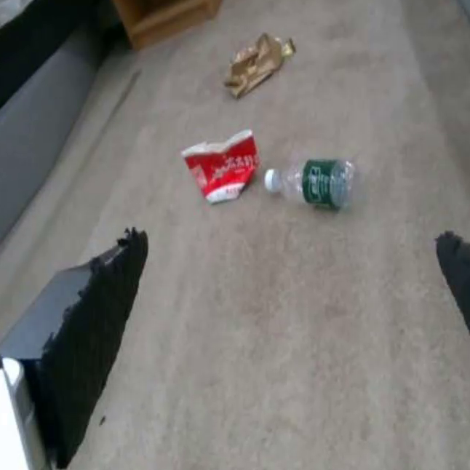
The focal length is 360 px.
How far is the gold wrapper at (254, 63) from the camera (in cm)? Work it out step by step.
Physical size ≈ 19.0 cm
Opposite edges: (225, 85), (283, 42)
Size in the image = √((283 − 225)² + (85 − 42)²) = 72 px
Distance = focal length × physical size / size in the image = 360 × 19.0 / 72 = 95.0 cm
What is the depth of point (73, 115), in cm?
132.2
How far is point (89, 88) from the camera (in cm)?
148.3
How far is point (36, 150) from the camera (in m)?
1.102
